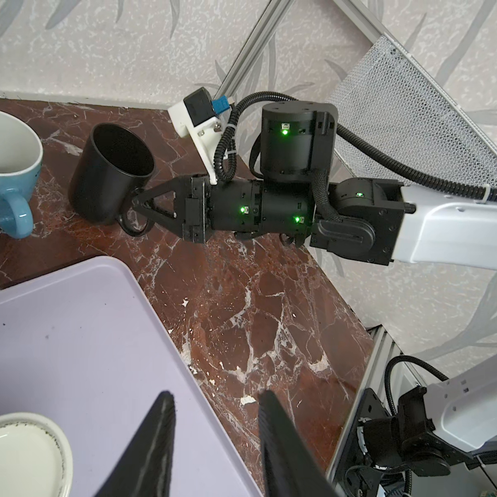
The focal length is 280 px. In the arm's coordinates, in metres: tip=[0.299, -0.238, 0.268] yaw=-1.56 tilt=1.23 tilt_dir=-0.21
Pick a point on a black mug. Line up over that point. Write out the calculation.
Black mug: pixel (114, 170)
Spot straight below the gripper: (69, 470)
Error right in the picture ≈ -0.051 m (measured in the arm's xy plane; from this camera angle, the point appears right of the landing spot)
Error up in the picture ≈ 0.249 m
Picture right, in the arm's axes = (cos(yaw), sin(yaw)) = (cos(-1.56), sin(-1.56)) = (0.011, -1.000)
Picture up, in the arm's axes = (-sin(yaw), cos(yaw)) = (1.000, 0.011)
Move = error right · picture right + error up · picture up = -0.051 · (0.011, -1.000) + 0.249 · (1.000, 0.011) = (0.248, 0.054) m
Target = tip + move = (0.299, -0.238) + (0.248, 0.054) = (0.547, -0.184) m
Distance to move = √(0.248² + 0.054²) = 0.254 m
Already lined up (within 0.02 m)? 0.254 ≥ 0.02, so no
